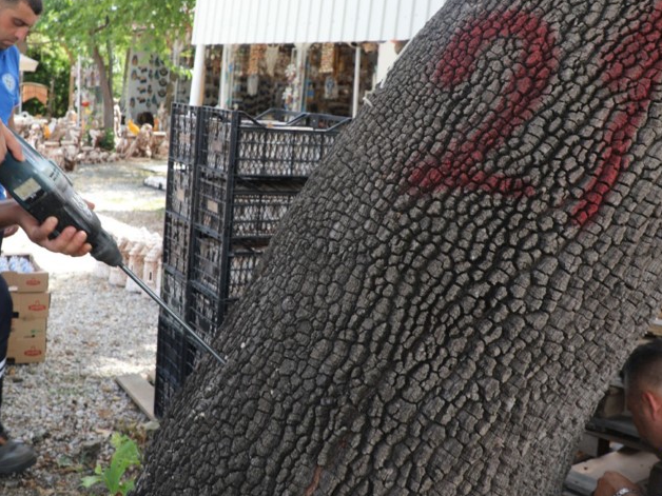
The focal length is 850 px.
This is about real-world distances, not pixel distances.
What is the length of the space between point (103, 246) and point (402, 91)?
3.18ft

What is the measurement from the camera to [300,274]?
6.75 feet

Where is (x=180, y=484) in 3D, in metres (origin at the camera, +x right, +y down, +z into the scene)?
(-0.36, 0.57, 2.09)

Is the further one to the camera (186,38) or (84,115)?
(84,115)

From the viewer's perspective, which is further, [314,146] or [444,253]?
[314,146]

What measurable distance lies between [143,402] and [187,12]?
1520 centimetres

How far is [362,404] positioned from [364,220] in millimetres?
414

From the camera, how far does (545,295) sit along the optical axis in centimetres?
183

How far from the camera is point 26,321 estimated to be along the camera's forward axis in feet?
18.1

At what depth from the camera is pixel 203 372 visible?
2.29 m

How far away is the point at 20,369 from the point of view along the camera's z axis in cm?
552

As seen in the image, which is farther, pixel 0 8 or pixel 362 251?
pixel 0 8

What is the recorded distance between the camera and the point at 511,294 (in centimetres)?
184

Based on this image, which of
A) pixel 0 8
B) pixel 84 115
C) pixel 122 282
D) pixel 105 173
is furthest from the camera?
pixel 84 115

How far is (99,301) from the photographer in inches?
296

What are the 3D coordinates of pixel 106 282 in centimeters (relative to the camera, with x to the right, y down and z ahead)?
(-216, 33, 821)

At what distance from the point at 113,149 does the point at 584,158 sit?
812 inches

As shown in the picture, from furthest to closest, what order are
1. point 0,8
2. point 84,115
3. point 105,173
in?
point 84,115, point 105,173, point 0,8

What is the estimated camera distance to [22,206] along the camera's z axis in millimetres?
2242

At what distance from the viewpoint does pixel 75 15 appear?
1878cm

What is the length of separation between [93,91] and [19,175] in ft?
93.8

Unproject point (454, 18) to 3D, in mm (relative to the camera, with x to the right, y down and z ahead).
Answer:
(303, -562, 2059)

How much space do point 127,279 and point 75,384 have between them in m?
2.71
